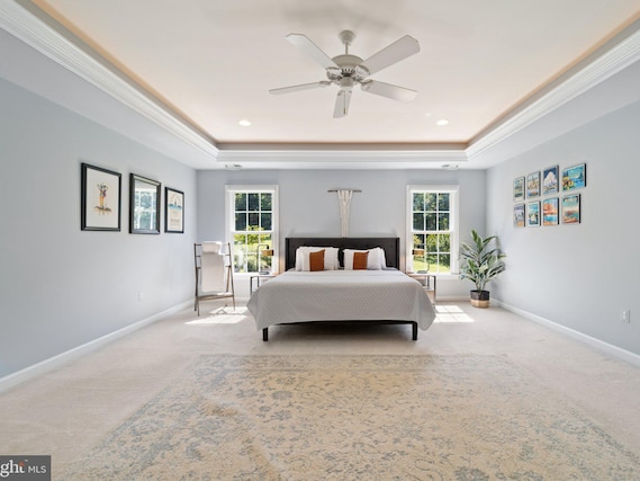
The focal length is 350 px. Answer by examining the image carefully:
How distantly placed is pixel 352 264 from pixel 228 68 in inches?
134

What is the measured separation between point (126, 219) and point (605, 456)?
187 inches

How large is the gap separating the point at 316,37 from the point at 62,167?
2570 mm

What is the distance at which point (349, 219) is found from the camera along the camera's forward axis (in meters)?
6.17

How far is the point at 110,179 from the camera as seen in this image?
12.9 ft

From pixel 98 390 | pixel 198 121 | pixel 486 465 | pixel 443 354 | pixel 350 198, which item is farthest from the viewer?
pixel 350 198

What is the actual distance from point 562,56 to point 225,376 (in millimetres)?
3845

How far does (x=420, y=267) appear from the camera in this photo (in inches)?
242

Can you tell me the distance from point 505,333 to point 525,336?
21cm

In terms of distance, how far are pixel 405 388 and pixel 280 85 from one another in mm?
2941

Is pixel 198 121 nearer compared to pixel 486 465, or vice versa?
pixel 486 465

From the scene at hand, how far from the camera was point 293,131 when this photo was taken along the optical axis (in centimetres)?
490

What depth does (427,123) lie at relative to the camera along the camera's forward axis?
14.6ft

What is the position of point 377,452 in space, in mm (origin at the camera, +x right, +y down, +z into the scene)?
(305, 1115, 1813)

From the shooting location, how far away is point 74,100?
3156 millimetres

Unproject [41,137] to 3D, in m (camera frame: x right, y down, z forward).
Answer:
(-2.37, -0.87, 3.04)

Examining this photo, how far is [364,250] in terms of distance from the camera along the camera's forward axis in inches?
231

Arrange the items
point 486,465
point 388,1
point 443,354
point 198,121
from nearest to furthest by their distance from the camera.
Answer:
point 486,465
point 388,1
point 443,354
point 198,121

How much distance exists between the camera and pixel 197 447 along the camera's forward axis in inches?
74.8

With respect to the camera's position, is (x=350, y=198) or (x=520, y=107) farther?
(x=350, y=198)

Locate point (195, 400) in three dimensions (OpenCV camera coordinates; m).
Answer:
(-0.87, 1.12, 2.46)

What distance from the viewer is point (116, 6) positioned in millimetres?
2271

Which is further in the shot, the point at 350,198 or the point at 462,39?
the point at 350,198
